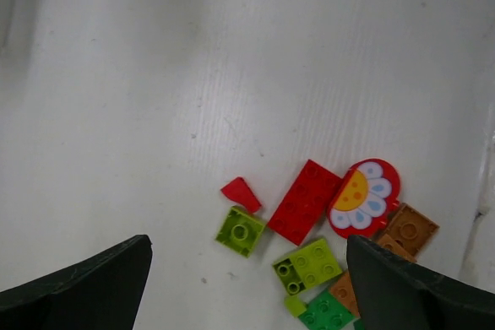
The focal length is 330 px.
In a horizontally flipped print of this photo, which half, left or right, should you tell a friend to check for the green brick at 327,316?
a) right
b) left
b

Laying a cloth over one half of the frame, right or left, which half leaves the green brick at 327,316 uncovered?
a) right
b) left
b

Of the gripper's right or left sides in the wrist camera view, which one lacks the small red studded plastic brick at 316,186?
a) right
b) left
b

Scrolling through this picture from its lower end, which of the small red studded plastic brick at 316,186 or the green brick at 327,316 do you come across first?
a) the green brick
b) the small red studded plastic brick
a

